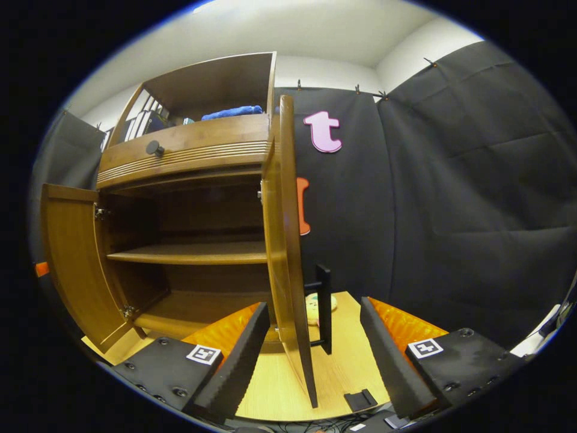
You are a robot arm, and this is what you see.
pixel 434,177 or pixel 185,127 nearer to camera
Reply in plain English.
Pixel 185,127 is in front.
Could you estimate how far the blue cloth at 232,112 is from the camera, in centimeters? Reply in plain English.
The camera is 43.8 cm from the blue cloth at 232,112.
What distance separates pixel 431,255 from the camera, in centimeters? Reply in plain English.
Around 69.5 cm.
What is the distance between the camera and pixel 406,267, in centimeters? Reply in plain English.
Roughly 83.3 cm from the viewpoint.
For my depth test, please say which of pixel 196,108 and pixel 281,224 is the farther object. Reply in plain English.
Pixel 196,108 is the farther one.
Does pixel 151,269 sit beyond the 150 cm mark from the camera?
no
